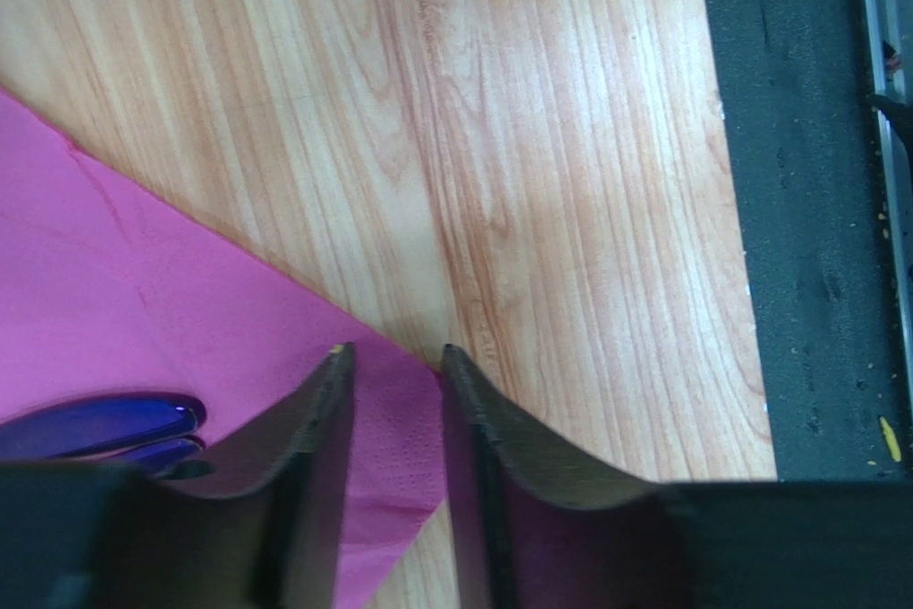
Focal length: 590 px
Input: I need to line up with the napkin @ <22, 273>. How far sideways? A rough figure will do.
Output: From here, 11 centimetres to the left.
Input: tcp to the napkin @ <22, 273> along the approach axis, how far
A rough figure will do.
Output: Around 3 centimetres to go.
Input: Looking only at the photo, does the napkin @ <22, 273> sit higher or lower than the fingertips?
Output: The napkin @ <22, 273> is higher in the photo.
